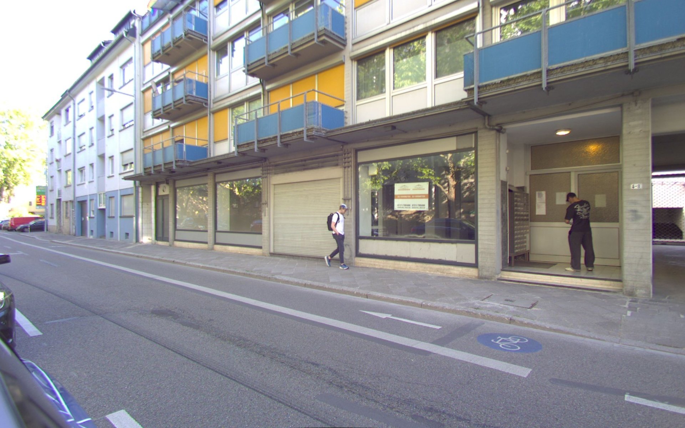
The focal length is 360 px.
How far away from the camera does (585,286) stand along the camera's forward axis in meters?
6.89

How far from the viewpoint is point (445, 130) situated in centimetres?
852

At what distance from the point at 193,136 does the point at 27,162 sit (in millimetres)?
83374

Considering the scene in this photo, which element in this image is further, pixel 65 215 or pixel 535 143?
pixel 65 215

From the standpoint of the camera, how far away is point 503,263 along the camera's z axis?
791cm

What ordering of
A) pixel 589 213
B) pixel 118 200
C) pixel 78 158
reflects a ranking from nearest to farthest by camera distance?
pixel 589 213, pixel 118 200, pixel 78 158

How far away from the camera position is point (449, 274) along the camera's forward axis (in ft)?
27.9

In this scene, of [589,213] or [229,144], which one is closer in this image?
[589,213]

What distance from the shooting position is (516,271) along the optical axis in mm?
7726

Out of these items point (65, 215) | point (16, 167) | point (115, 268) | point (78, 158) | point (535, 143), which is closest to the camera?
point (535, 143)

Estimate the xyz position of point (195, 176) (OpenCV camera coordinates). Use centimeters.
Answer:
(-667, -166, 1679)

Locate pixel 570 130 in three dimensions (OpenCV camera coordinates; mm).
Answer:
(5170, -1783, 7890)

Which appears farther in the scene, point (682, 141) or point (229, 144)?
point (229, 144)

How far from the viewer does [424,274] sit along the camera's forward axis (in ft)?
28.8

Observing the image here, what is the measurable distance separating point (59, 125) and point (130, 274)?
3639 centimetres

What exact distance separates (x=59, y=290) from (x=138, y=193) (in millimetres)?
14753

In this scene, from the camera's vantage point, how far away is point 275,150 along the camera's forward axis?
11500 mm

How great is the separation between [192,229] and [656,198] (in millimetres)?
18618

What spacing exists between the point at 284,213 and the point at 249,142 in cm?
267

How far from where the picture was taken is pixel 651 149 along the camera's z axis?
19.9ft

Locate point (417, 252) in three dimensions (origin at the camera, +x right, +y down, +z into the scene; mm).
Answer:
(2065, 996, 9116)

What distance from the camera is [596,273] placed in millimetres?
7570

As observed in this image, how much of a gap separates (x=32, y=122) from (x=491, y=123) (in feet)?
335
